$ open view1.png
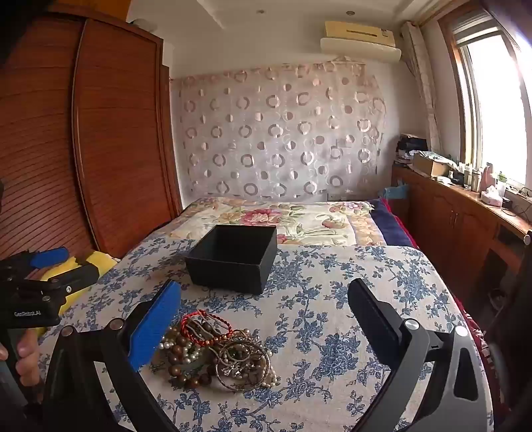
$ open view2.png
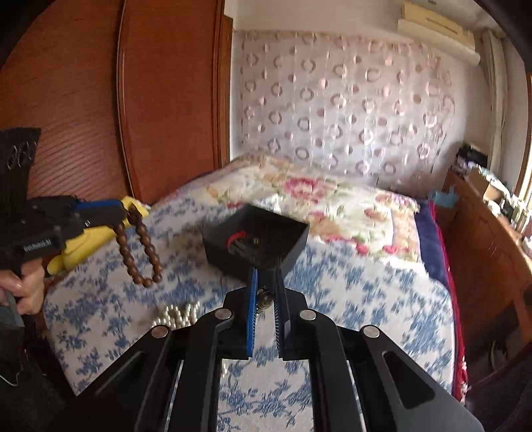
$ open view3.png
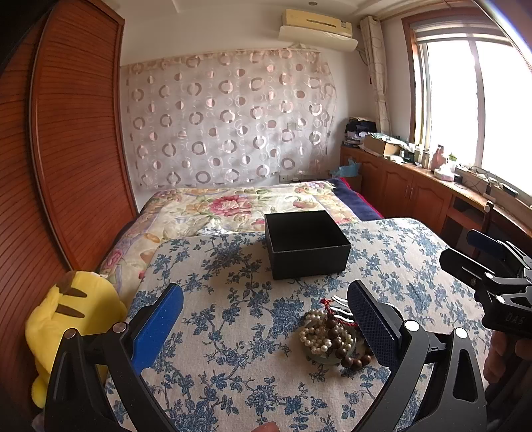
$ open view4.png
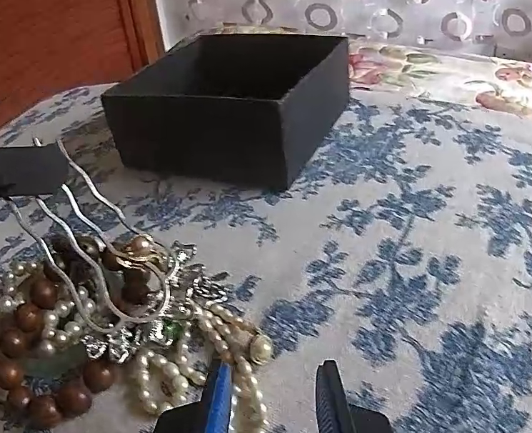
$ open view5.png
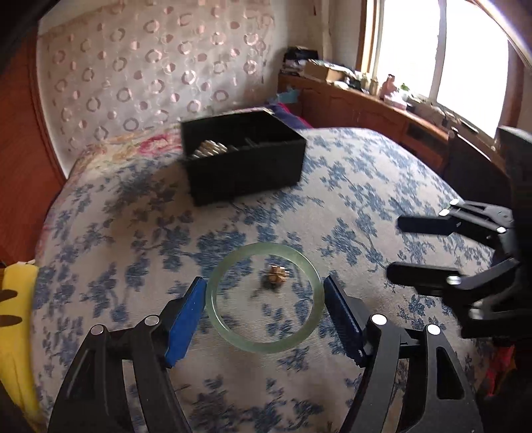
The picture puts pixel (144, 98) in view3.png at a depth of 1.53 m.
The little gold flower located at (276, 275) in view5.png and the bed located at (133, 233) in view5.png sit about 0.15 m from each other.
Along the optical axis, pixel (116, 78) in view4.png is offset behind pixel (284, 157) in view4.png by 1.09 m.
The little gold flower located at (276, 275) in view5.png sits 0.15 m from the camera.
